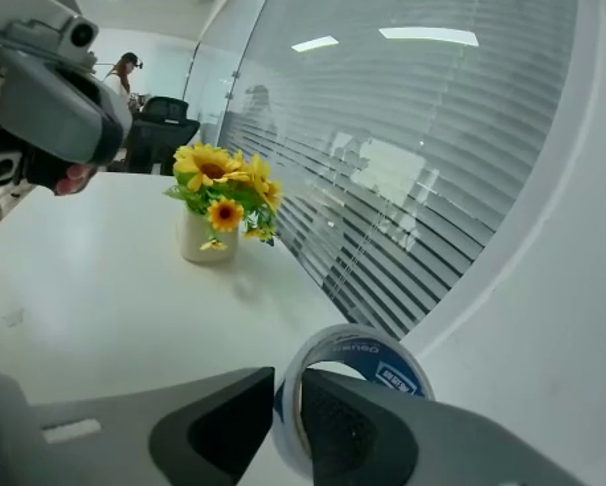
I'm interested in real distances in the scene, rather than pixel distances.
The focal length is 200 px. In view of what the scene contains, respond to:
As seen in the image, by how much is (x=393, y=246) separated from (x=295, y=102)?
0.450 m

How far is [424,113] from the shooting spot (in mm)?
252

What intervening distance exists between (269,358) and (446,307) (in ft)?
0.704

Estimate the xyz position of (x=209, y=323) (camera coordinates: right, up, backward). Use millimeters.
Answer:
(-110, -93, -207)

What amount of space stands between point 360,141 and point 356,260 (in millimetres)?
215

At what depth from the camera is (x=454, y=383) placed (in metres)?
0.171

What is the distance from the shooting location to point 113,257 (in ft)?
0.711

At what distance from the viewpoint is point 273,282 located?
12.80 inches

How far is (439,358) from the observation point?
19.2cm

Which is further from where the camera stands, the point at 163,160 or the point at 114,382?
the point at 163,160

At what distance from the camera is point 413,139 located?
0.887ft

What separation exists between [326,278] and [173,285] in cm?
28.1

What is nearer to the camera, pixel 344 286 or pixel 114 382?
pixel 114 382

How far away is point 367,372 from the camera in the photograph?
116 millimetres

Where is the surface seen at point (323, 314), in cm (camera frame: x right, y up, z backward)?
(3.4, -11.5, -31.0)

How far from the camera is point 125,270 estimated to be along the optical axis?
0.209 meters

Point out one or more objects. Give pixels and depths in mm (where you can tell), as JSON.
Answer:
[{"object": "small pale vase", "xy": [200, 239], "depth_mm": 268}, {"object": "tape", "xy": [356, 366]}]
